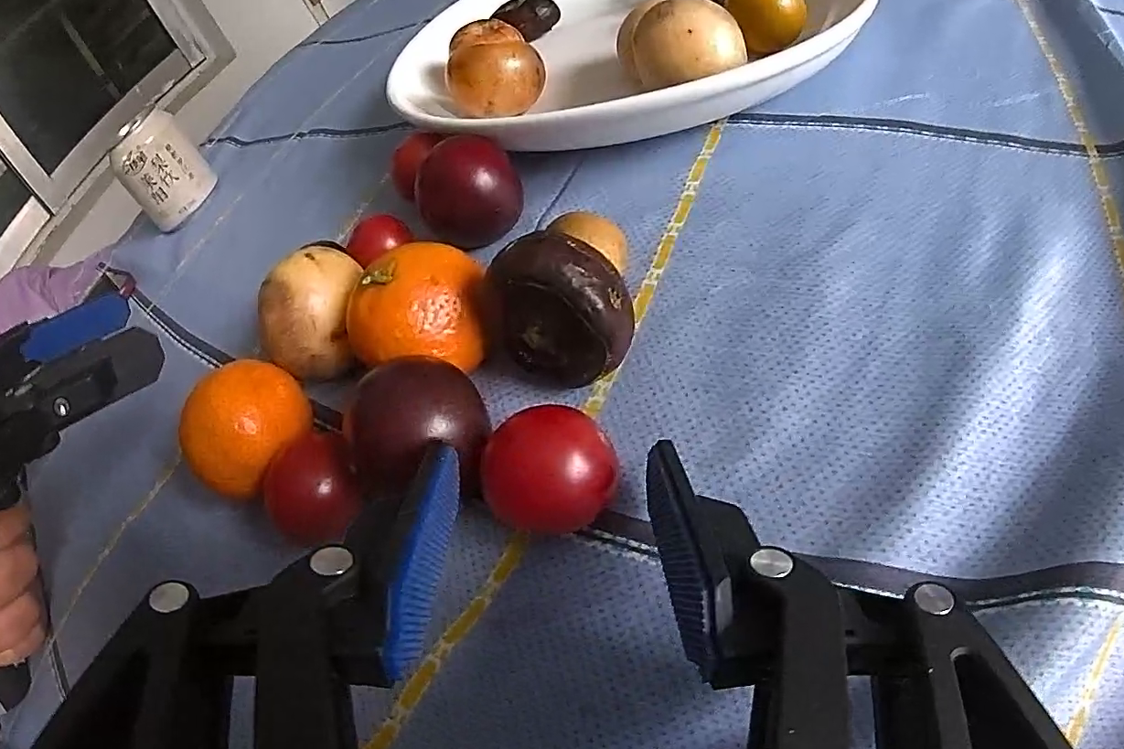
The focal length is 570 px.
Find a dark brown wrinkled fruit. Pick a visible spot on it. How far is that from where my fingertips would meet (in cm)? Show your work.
Where the fingertips would meet: at (559, 469), depth: about 12.9 cm
Dark brown wrinkled fruit: at (562, 306), depth: about 13.5 cm
Forward = object depth - fingertip depth = 13.5 - 12.9 = 0.6 cm
Right of the fingertips: about 0.1 cm
Down from the fingertips: about -3.8 cm
Distance = sqrt(forward^2 + right^2 + down^2) = sqrt(0.6^2 + 0.1^2 + (-3.8)^2) = 3.8 cm
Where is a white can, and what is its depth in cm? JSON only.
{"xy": [156, 162], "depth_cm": 32.8}
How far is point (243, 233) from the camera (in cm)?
30.7
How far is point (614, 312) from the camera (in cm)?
13.6
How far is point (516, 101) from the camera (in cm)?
23.1
